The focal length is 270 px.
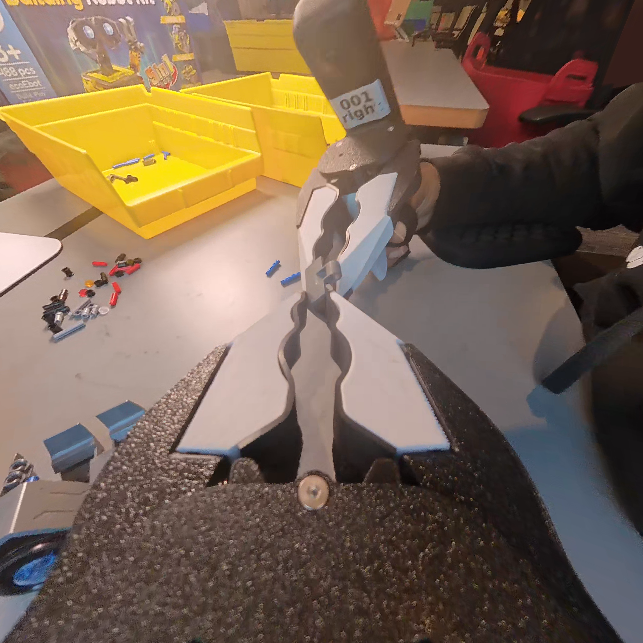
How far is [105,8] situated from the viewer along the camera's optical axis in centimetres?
40.8

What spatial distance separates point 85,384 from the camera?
209 mm

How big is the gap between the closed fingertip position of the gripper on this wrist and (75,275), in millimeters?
308

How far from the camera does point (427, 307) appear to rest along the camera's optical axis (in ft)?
0.86

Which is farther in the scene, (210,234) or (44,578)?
(210,234)

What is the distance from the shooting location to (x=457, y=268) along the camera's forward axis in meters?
0.30

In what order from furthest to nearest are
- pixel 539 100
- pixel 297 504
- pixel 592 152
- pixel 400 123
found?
pixel 539 100
pixel 592 152
pixel 400 123
pixel 297 504

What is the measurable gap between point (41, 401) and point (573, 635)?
294 millimetres

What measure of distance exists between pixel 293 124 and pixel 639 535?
0.48 m

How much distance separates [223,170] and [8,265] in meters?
0.26

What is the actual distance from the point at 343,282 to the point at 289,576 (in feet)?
0.45

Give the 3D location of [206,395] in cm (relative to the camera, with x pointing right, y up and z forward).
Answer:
(-3.3, -2.1, 7.6)

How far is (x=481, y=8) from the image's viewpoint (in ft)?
9.30

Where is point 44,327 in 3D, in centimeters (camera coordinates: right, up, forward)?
(-25.4, -0.5, 24.7)

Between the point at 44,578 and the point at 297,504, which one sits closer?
the point at 297,504

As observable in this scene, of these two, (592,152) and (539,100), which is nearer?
(592,152)

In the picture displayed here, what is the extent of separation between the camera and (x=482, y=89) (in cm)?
78.0

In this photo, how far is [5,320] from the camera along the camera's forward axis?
25.3 cm

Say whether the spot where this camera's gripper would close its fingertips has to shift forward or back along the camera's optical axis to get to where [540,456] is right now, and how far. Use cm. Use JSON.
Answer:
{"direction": "forward", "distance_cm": 2.2}

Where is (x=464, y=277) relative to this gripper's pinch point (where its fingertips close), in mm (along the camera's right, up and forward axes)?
(153, 33, 137)

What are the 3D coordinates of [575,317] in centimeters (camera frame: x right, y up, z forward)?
(23.6, 0.4, 25.1)

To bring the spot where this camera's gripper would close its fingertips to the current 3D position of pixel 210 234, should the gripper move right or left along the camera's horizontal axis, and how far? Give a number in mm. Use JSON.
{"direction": "left", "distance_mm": 143}

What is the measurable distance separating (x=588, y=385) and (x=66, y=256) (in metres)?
0.53

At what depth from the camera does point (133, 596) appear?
4.0cm

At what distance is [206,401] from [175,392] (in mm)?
10

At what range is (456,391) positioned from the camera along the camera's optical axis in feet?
0.26

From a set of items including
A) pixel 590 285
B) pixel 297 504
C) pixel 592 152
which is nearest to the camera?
pixel 297 504
